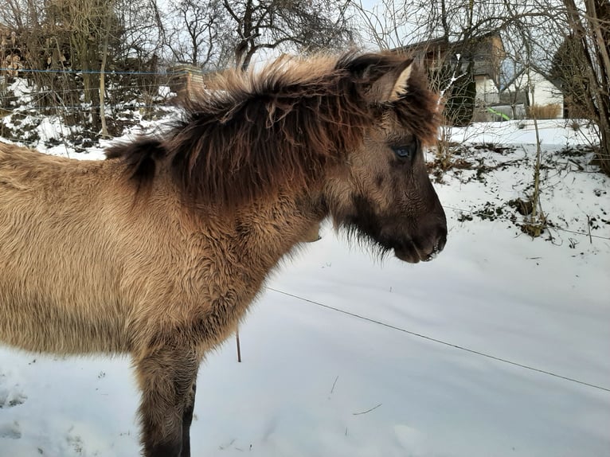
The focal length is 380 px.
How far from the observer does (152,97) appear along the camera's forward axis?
37.3 feet

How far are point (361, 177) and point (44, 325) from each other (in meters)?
1.79

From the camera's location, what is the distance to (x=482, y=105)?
29.3ft

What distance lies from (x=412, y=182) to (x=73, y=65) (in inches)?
531

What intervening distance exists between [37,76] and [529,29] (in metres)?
12.3

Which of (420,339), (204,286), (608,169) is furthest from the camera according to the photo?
(608,169)

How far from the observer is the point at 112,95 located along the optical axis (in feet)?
39.7

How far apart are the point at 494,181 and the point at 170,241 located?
743 centimetres

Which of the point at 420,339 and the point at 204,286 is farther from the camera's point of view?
the point at 420,339

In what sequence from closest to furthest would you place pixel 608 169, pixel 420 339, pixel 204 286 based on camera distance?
pixel 204 286 → pixel 420 339 → pixel 608 169

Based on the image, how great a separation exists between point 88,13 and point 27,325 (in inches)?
460

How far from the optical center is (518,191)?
727 cm

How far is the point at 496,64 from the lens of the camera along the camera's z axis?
790 cm

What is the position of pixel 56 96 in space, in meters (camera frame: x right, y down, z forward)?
(-6.73, -3.57, 10.43)

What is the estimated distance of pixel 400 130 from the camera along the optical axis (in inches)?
76.9

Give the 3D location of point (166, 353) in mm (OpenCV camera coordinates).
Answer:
(-673, 604, 1862)

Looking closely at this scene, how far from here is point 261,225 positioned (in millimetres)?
2008

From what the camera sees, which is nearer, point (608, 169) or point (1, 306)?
point (1, 306)

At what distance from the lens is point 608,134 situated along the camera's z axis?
6500mm

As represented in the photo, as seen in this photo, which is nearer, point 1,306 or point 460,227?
point 1,306

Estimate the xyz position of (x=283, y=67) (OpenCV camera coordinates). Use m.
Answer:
(-0.12, -0.89, 2.13)

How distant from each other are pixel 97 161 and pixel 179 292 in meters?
1.01

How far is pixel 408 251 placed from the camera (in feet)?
6.79
